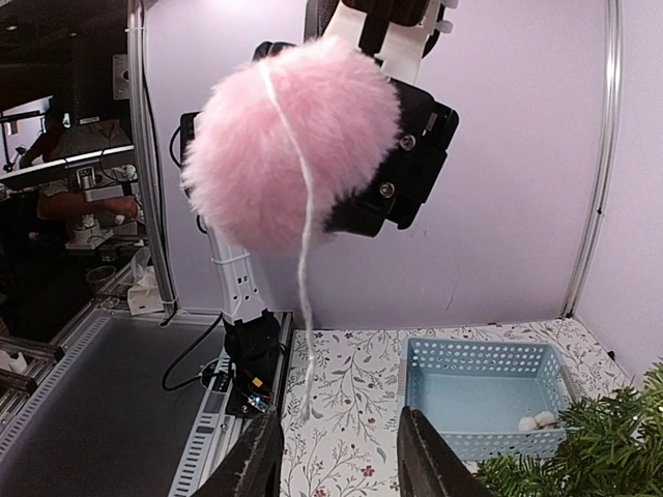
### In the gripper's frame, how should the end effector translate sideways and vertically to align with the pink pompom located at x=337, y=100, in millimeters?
Shift 1 mm to the left and 85 mm up.

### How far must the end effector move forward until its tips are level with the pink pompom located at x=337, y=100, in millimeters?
Close to 12 mm.

